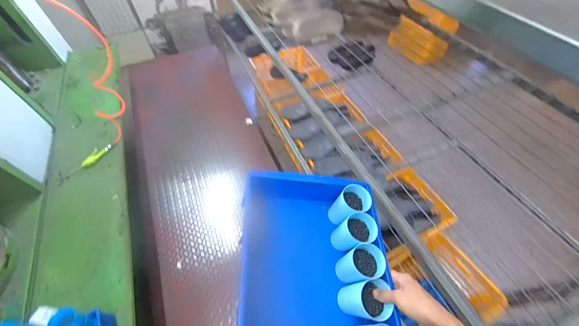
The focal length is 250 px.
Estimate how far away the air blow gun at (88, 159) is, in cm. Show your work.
Edges: (68, 175), (112, 145)
Real size ≈ 26.6 cm
Size in the image = sqrt((112 - 68)^2 + (175 - 145)^2) = 53 px
Depth = focal length * real size / size in the image = 250 * 26.6 / 53 = 125.5 cm
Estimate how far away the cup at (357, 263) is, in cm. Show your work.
Edges: (335, 264), (386, 264)
Real size ≈ 10.2 cm
Size in the image = 386 - 335 = 51 px
Depth = focal length * real size / size in the image = 250 * 10.2 / 51 = 50.0 cm
